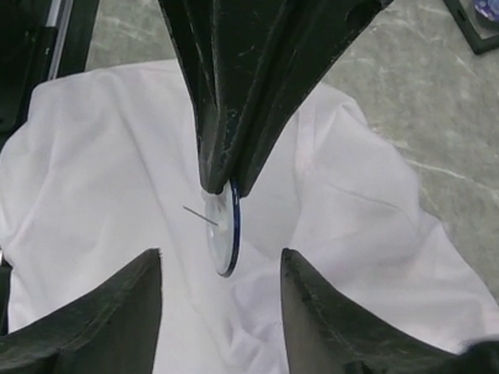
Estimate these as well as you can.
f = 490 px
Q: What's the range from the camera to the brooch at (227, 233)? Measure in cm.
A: 16.1 cm
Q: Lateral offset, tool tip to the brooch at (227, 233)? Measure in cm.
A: right by 0.2 cm
